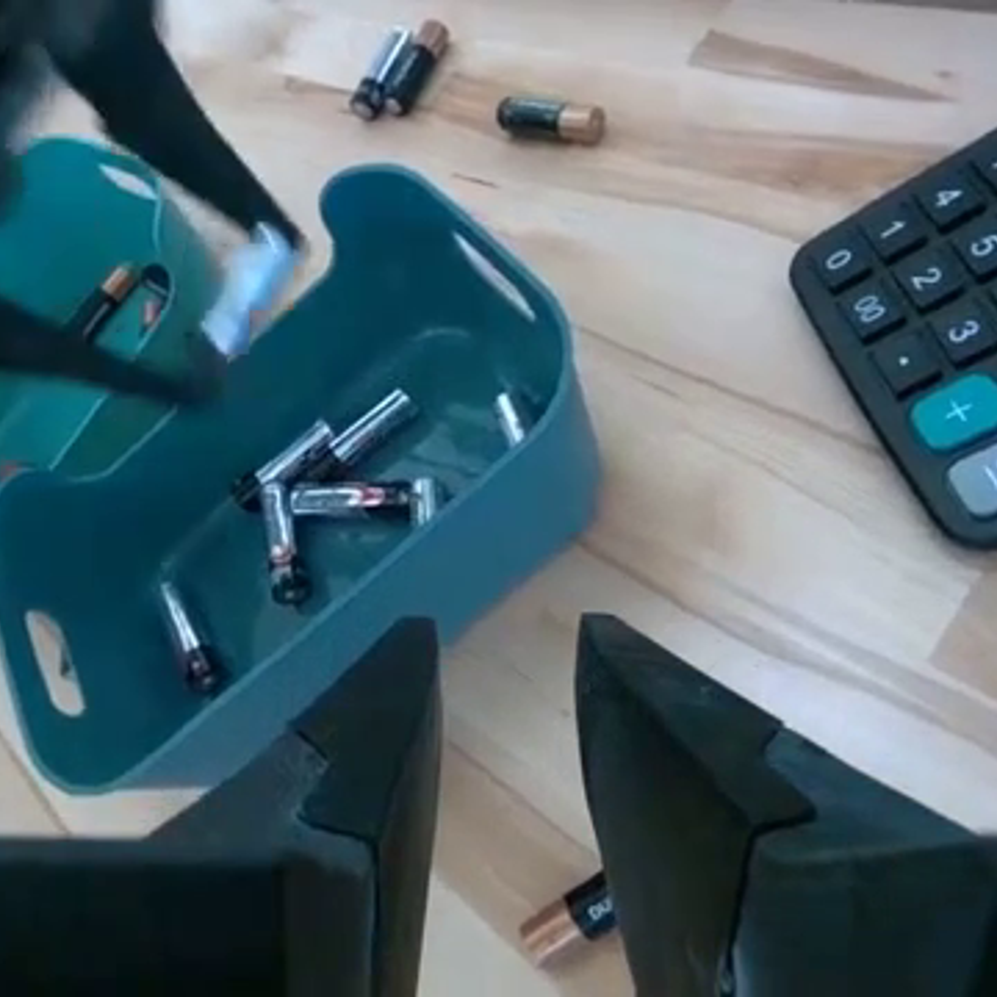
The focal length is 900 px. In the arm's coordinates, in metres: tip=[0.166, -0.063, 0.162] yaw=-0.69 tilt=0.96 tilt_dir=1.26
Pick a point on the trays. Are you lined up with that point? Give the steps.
Trays: at (405, 256)
Going straight down, the gripper lands at: (748, 848)
Offset right in the picture ≈ -0.078 m
Offset up in the picture ≈ 0.203 m
Picture right, in the arm's axes = (cos(yaw), sin(yaw)) = (cos(-0.69), sin(-0.69)) = (0.771, -0.637)
Picture up, in the arm's axes = (-sin(yaw), cos(yaw)) = (0.637, 0.771)
Move = offset right · picture right + offset up · picture up = -0.078 · (0.771, -0.637) + 0.203 · (0.637, 0.771) = (0.069, 0.206) m
Target = tip + move = (0.166, -0.063) + (0.069, 0.206) = (0.235, 0.143) m
Length of the move = √(0.069² + 0.206²) = 0.217 m
Lined up (within 0.02 m)? 0.217 ≥ 0.02, so no
